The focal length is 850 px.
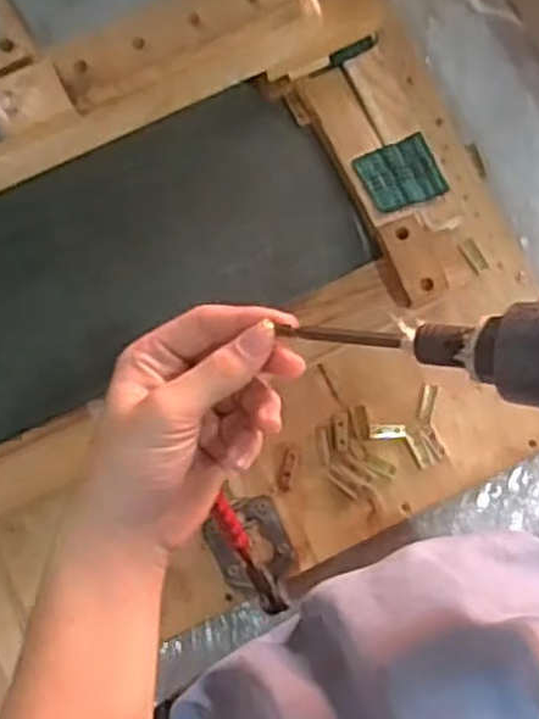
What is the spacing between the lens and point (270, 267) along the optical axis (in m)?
0.62

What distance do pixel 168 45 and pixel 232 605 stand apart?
393mm

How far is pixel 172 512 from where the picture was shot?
442 millimetres

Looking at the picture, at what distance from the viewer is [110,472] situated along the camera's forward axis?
1.352 feet

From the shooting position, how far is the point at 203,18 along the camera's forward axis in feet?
1.84

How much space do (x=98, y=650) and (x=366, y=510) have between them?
28.7 centimetres

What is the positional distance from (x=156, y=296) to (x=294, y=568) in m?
0.23

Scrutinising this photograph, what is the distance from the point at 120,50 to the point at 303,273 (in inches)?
7.37

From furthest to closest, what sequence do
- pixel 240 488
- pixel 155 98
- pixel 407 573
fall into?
pixel 240 488 > pixel 155 98 > pixel 407 573

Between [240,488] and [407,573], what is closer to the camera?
[407,573]

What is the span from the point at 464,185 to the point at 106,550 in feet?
1.36

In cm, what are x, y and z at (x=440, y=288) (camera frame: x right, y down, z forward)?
(12.4, -5.0, 60.9)

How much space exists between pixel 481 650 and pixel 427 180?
38.6 centimetres

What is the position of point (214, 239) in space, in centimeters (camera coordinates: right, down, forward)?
(-3.7, -8.3, 62.0)

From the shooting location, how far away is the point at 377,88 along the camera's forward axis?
63.7 cm

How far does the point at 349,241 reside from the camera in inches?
24.86

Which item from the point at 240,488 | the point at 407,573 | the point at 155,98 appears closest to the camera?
the point at 407,573

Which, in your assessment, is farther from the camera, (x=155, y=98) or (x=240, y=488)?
(x=240, y=488)

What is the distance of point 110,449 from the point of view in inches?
16.27

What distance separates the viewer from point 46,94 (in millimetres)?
562

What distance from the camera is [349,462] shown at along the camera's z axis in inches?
25.48

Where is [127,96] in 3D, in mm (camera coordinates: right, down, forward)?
(-89, -166, 575)
